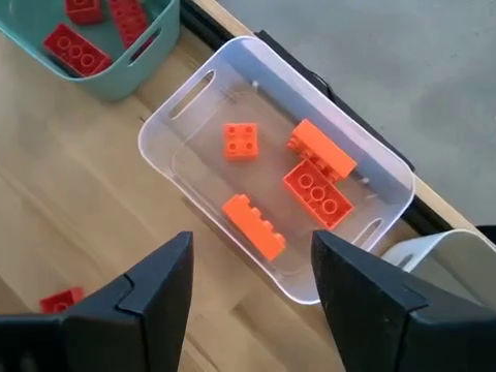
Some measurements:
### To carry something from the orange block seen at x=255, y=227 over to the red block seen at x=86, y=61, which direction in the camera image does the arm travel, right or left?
Left

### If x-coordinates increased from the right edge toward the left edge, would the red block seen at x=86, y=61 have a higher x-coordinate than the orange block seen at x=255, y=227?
Yes

